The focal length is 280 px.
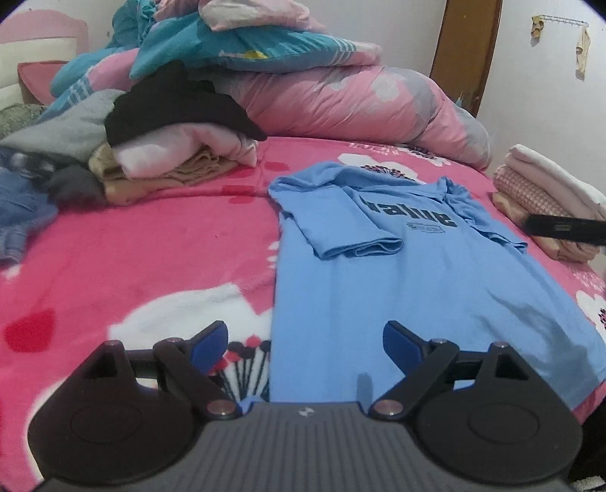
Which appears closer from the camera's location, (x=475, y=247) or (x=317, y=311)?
(x=317, y=311)

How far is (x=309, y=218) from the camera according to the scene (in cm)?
31.9

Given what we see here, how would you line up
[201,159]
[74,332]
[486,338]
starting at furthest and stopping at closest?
[201,159] → [486,338] → [74,332]

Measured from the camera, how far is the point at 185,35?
1.188 ft

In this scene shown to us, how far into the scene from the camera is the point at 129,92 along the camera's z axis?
13.11 inches

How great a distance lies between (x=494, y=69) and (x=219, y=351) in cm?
237.7

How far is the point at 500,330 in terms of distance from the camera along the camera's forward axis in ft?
0.733

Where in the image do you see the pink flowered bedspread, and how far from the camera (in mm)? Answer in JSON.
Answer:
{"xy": [152, 257], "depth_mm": 231}

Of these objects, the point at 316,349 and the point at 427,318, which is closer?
the point at 316,349

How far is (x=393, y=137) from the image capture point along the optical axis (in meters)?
0.768

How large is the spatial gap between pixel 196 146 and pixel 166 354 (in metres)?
0.358

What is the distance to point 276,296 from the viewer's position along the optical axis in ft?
0.708

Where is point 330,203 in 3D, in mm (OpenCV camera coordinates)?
(34, -72, 365)

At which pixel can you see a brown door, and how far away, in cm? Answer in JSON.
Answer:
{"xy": [470, 53], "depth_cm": 152.2}

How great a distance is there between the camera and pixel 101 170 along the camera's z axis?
273mm

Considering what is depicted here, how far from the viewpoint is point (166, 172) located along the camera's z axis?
0.333m

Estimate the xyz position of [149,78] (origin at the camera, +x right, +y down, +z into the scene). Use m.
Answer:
(-0.265, -0.308, 0.352)

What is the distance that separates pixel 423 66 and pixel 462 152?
1.972 metres

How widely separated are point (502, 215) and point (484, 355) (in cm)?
65.7

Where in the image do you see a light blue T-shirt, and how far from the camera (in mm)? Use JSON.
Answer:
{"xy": [398, 288], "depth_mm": 252}
